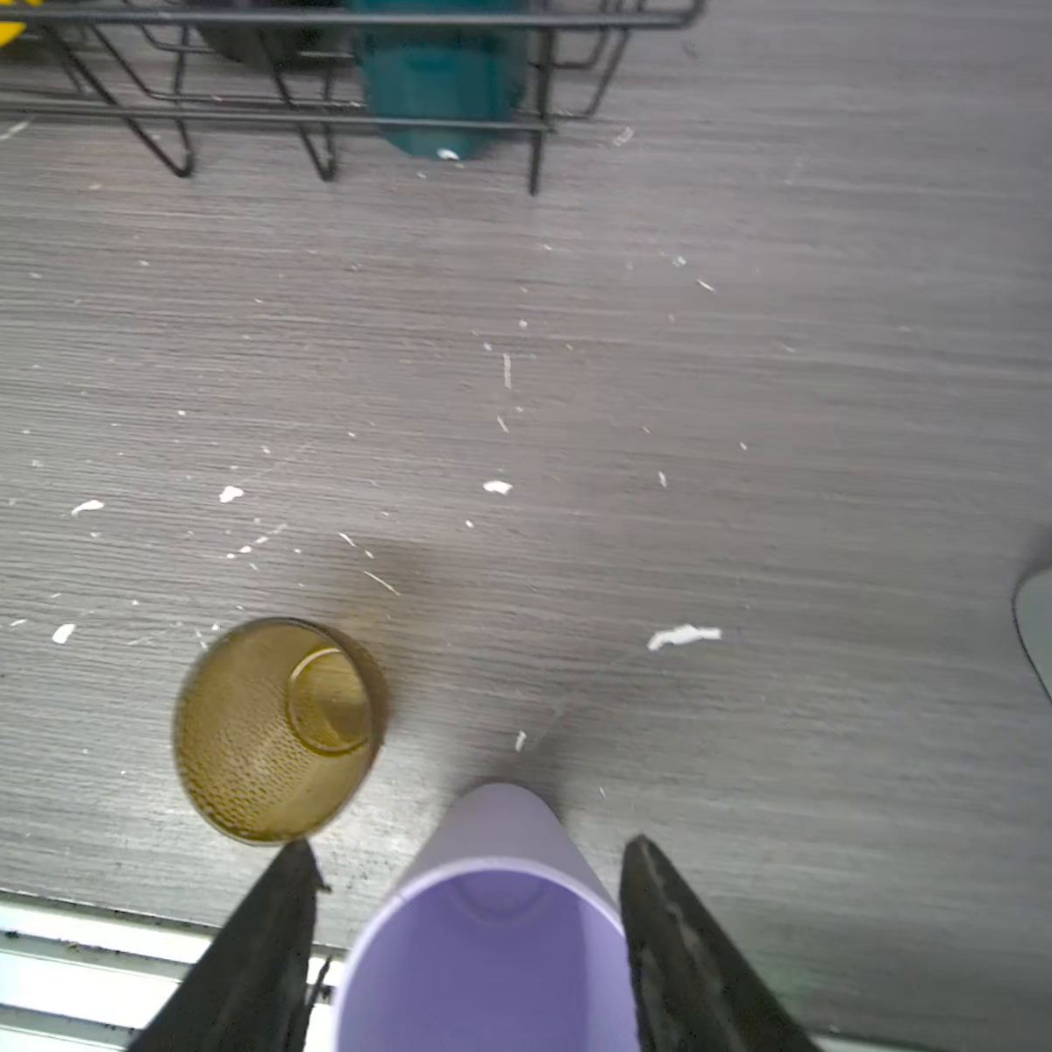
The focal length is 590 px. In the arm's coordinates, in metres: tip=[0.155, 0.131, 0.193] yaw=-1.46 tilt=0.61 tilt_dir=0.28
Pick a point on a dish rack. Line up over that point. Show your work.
Dish rack: at (134, 78)
Where the gripper would land: (512, 703)
Offset right in the image ≈ -0.208 m
Offset up in the image ≈ 0.319 m
Image right, in the arm's axes = (cos(yaw), sin(yaw)) = (cos(-1.46), sin(-1.46)) = (0.111, -0.994)
Image up, in the arm's axes = (-sin(yaw), cos(yaw)) = (0.994, 0.111)
Move = offset right * image right + offset up * image up = -0.208 * (0.111, -0.994) + 0.319 * (0.994, 0.111) = (0.294, 0.242) m
Goal = tip + move = (0.155, 0.131) + (0.294, 0.242) = (0.449, 0.373) m
Length of the move = sqrt(0.294^2 + 0.242^2) = 0.381 m
Lined up to begin with (within 0.02 m)? 0.381 >= 0.02, so no
